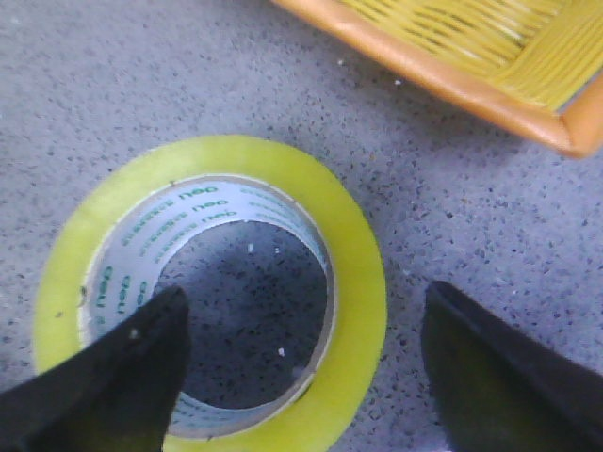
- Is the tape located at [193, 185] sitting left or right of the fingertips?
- Left
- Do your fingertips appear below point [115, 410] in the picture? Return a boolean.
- False
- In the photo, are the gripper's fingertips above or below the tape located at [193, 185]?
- Below
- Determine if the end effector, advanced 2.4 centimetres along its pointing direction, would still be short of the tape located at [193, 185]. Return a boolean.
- True
